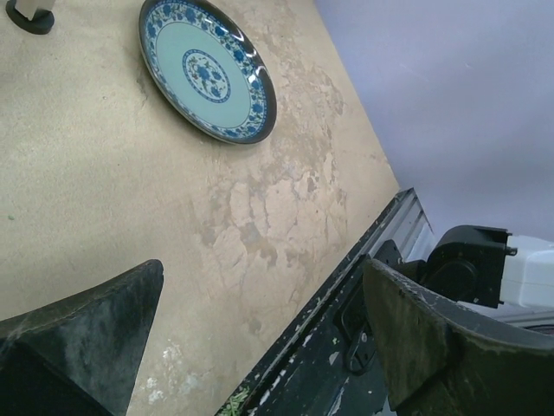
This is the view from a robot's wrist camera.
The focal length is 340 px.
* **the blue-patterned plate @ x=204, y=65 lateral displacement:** 6.2 cm to the left.
